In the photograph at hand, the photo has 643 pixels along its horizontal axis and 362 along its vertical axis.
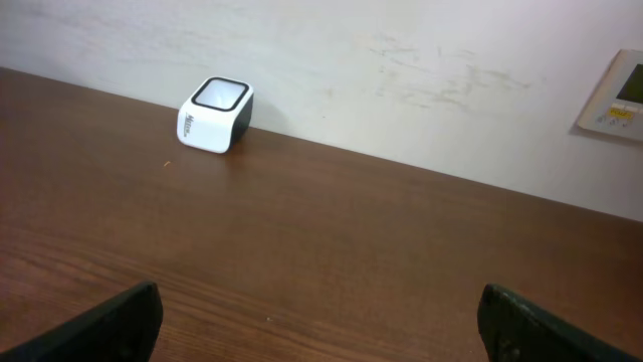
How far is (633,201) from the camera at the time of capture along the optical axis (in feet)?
1.95

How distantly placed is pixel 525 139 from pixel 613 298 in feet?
0.93

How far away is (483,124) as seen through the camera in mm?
579

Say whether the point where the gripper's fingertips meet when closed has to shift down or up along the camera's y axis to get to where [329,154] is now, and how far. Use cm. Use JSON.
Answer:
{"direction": "up", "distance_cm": 8.2}

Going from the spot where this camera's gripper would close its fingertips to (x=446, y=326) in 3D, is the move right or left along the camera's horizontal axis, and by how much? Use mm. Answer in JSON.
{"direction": "right", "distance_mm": 123}

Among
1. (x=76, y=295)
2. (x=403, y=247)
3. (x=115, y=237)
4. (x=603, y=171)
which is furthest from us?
(x=603, y=171)

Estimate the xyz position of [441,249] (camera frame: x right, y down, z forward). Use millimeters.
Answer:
(158, 90, 417)

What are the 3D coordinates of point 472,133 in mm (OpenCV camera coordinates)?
(279, -84, 589)

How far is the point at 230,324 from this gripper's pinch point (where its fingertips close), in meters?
0.21

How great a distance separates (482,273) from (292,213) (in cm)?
24.4

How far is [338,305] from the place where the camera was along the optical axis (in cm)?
31.0

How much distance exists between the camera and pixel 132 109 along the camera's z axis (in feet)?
2.03

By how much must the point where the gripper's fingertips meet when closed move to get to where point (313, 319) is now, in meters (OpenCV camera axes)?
(-0.004, 0.090, 0.197)

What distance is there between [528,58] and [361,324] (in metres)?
0.50

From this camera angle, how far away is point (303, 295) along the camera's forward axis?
0.31 metres

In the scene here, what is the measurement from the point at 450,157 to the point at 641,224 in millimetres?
371

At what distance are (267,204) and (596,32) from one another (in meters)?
0.55

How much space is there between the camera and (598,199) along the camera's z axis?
1.983 feet

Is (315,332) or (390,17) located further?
(390,17)

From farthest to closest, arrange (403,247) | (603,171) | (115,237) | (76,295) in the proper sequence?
(603,171)
(403,247)
(115,237)
(76,295)

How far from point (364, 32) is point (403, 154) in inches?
9.13

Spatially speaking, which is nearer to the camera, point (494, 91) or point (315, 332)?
point (315, 332)

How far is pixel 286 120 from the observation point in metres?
0.64

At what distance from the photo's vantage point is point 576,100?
21.07 inches

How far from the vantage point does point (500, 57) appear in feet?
1.73

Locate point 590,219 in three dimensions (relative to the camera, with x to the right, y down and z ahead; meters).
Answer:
(0.486, 0.071, 0.577)

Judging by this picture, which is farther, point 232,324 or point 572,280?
point 572,280
